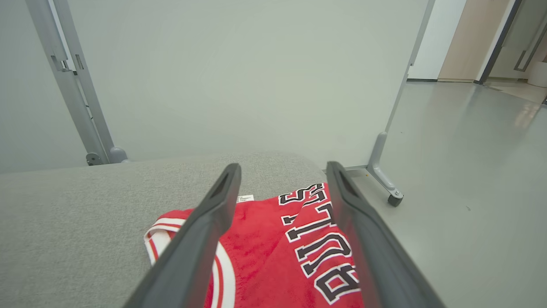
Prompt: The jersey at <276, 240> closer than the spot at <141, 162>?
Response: Yes.

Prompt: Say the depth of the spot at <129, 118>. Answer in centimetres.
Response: Approx. 61.2cm.

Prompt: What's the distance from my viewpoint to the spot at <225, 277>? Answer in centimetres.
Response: Approx. 18.2cm.

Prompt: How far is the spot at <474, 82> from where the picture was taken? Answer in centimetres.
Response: Approx. 307.9cm.

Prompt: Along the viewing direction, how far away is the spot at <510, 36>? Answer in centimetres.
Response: Approx. 283.6cm.

